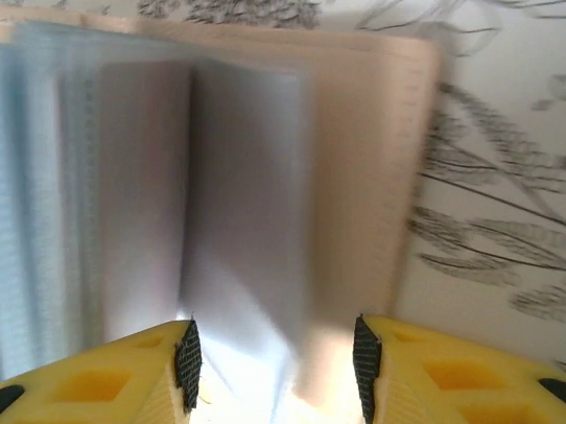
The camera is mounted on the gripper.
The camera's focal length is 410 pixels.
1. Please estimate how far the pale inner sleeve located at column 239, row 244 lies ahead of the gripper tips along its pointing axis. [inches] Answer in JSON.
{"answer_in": 0.8}
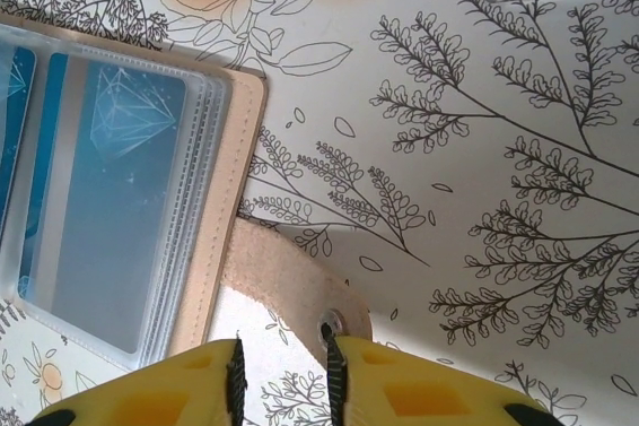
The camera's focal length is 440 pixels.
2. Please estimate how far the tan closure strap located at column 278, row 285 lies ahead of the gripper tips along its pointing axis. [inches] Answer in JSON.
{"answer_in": 1.3}
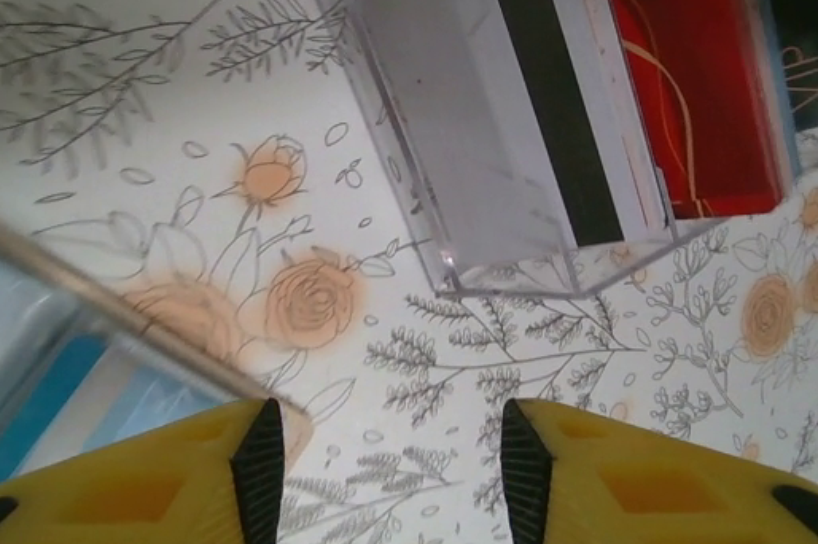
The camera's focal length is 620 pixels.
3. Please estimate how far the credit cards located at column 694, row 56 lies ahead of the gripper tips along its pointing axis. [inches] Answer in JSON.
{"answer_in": 3.2}
